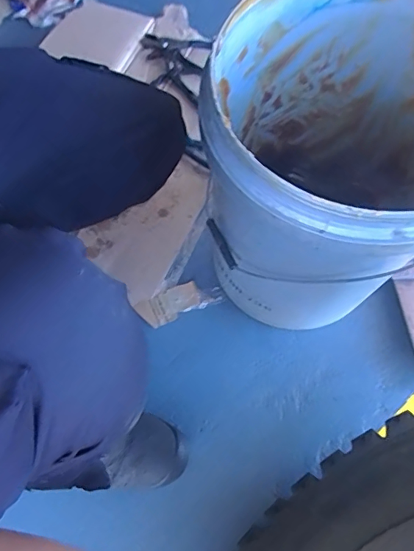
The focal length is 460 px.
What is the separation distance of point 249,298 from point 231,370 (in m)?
0.123

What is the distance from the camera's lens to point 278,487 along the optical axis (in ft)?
2.115

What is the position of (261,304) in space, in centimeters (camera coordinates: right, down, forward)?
(7.8, 4.2, 67.3)

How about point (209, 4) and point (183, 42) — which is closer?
point (183, 42)

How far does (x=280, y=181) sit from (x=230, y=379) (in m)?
0.395

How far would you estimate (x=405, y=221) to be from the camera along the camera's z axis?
39.9 cm

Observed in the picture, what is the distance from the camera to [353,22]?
0.560m

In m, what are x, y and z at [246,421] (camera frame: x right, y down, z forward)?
(0.059, 0.219, 0.685)

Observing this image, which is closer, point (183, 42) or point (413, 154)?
point (413, 154)

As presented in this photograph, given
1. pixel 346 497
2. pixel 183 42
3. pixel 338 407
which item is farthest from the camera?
pixel 183 42

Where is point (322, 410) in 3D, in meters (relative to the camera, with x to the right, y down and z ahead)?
(0.174, 0.205, 0.695)

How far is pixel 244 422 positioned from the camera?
26.92 inches

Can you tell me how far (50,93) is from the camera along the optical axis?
1.821 feet

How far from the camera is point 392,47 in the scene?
590 millimetres

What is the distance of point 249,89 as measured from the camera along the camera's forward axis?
1.987ft

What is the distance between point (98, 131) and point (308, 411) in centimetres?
49.0

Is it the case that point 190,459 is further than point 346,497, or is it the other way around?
point 190,459

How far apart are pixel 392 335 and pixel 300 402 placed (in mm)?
178

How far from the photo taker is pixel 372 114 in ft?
2.194

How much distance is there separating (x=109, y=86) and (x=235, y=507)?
0.577m

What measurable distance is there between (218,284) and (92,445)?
1.699ft

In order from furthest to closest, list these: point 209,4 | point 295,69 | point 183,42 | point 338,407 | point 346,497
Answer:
point 209,4, point 183,42, point 338,407, point 295,69, point 346,497

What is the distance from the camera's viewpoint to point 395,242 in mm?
414
